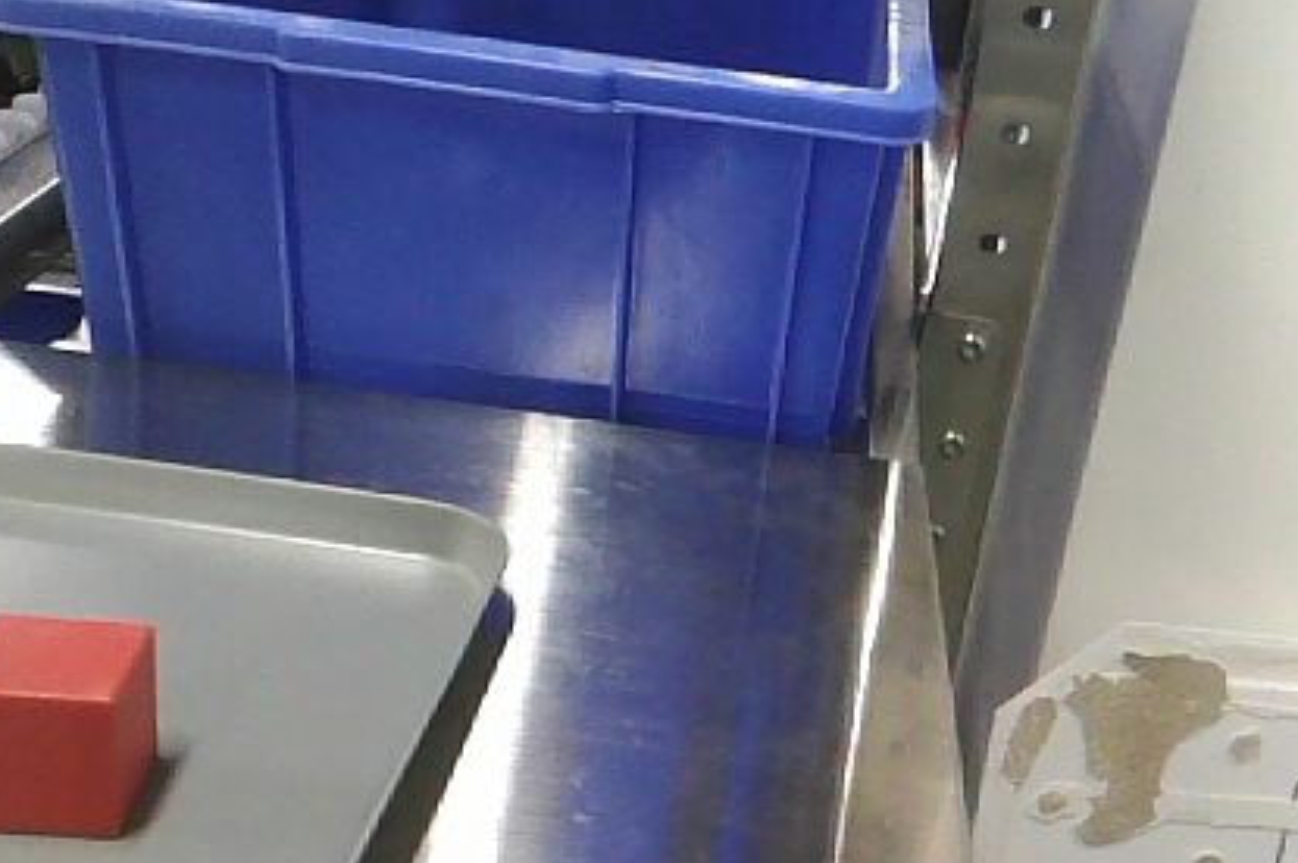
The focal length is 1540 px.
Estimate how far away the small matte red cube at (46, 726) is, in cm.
36.4
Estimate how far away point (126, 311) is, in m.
0.662
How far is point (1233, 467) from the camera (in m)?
0.845
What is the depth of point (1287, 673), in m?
0.870
